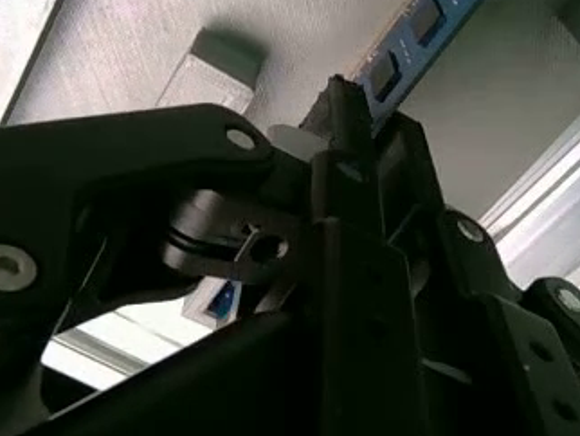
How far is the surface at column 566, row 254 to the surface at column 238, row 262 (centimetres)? approx. 12.8 centimetres
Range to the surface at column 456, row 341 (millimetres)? approx. 102 millimetres
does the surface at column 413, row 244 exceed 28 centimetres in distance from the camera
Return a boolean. false
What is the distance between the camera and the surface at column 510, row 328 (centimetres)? approx. 9.7 centimetres
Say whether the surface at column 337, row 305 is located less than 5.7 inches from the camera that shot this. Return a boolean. true
